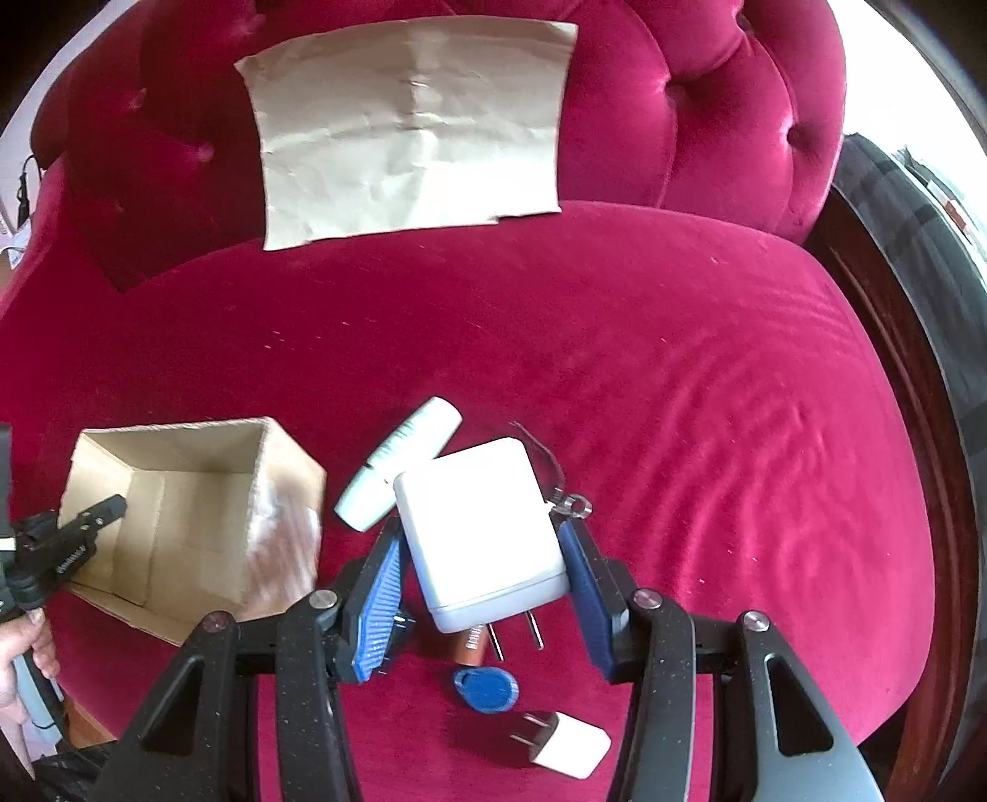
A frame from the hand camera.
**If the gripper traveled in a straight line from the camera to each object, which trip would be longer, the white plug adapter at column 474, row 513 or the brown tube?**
the brown tube

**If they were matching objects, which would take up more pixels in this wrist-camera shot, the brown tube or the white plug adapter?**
the white plug adapter

